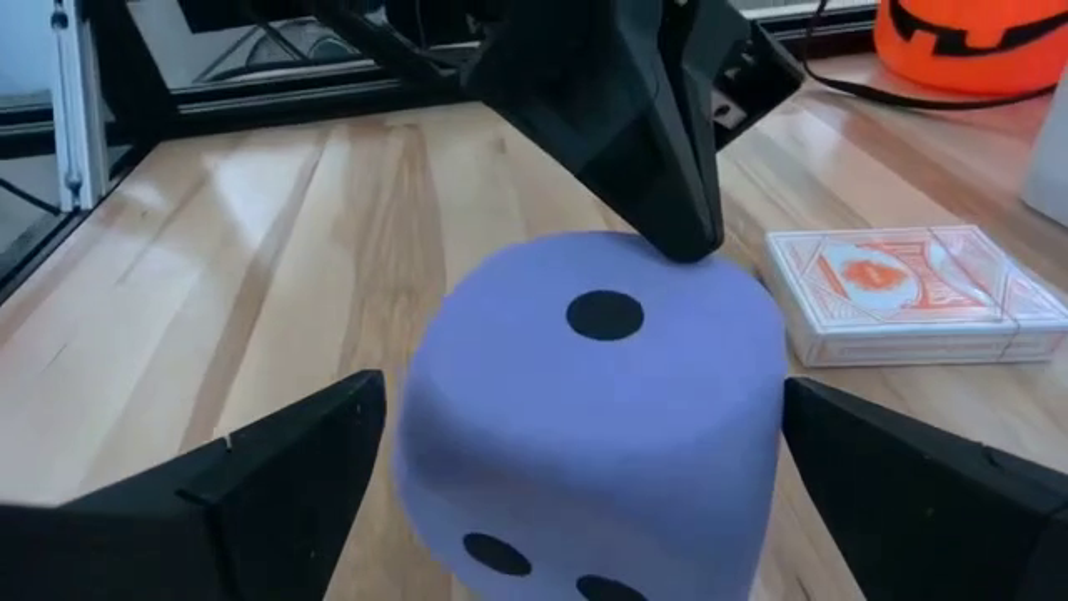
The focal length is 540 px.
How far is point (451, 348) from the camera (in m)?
0.113
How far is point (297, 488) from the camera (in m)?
0.076
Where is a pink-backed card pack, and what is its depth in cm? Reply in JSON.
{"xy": [898, 297], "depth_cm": 20.7}
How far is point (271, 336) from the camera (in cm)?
24.6
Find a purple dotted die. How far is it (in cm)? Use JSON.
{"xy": [588, 448], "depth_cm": 9.3}
